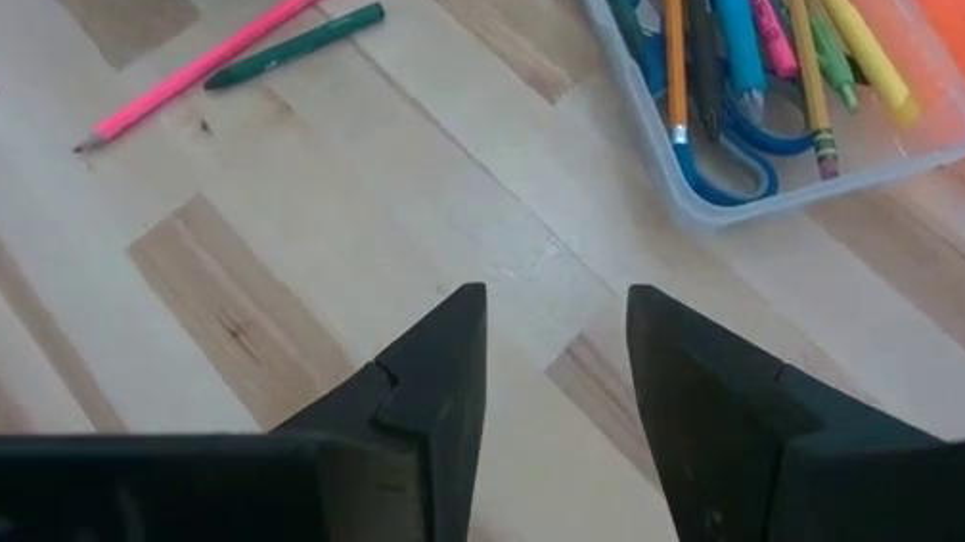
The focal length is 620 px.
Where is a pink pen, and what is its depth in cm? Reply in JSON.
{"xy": [776, 46], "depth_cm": 26.9}
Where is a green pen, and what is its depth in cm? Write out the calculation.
Location: (368, 16)
Edge pixels: (206, 87), (383, 9)
Apparent span = √((383 - 206)² + (87 - 9)²) = 193 px
Actual span ≈ 8.8 cm
Depth = focal length · actual span / apparent span = 620 · 8.8 / 193 = 28.3 cm
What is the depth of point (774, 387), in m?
0.07
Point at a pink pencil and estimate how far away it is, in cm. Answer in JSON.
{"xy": [108, 129], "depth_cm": 26.7}
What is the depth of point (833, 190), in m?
0.23
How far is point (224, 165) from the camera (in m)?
0.27
